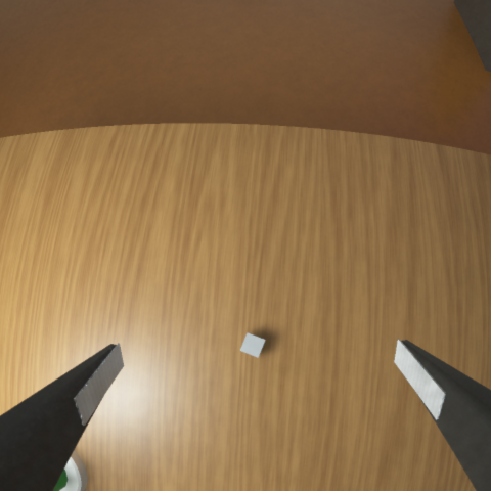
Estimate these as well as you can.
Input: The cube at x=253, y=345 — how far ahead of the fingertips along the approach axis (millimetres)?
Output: Approx. 206 millimetres
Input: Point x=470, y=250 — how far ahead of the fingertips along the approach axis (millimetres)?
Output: Approx. 260 millimetres
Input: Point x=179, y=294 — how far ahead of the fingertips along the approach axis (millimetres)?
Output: Approx. 253 millimetres
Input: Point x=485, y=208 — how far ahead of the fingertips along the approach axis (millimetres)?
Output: Approx. 286 millimetres
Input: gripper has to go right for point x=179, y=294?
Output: No
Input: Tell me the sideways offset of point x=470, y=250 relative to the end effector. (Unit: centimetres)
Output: 28.3 centimetres right
